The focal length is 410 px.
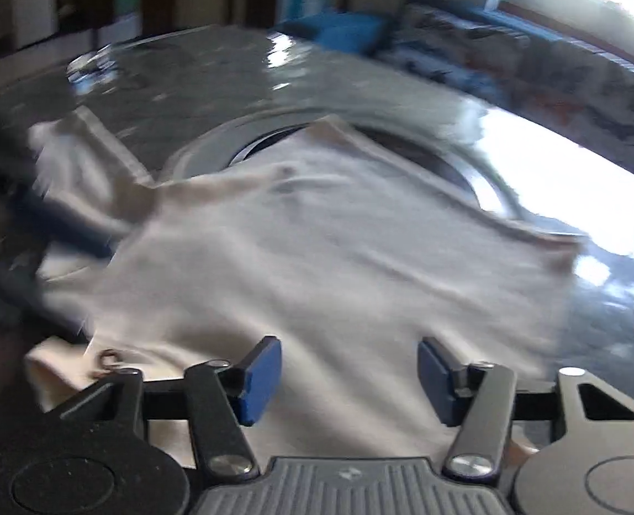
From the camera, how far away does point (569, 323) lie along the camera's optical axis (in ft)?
0.802

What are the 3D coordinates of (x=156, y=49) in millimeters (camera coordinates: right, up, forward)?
(-287, 357, 609)

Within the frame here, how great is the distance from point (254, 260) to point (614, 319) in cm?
26.8

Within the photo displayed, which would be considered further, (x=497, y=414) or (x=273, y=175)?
(x=273, y=175)

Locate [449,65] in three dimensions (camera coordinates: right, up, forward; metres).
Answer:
(0.552, 0.817, 1.545)

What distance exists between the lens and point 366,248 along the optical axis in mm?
282

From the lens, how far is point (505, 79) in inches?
60.63

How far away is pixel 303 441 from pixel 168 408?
3.84 inches

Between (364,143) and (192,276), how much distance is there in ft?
0.762

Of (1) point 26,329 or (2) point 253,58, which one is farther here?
(2) point 253,58

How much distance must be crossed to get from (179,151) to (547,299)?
33.1cm

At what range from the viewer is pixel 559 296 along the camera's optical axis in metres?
0.250

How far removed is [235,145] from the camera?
1.231ft

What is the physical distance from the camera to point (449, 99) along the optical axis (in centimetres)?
54.9

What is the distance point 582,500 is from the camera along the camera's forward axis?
0.131 ft

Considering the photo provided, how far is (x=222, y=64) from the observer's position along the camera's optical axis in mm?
554

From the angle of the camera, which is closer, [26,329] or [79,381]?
[79,381]

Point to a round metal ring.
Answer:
(471, 179)
